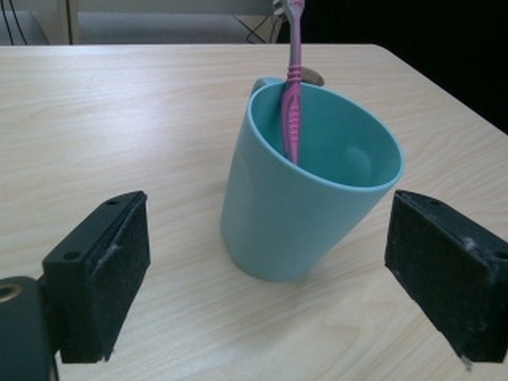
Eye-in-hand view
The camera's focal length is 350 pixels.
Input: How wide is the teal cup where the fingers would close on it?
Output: 2.9 in
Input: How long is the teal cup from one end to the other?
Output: 4.7 in
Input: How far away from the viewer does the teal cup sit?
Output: 6.5 in
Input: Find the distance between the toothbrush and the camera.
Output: 8.1 in
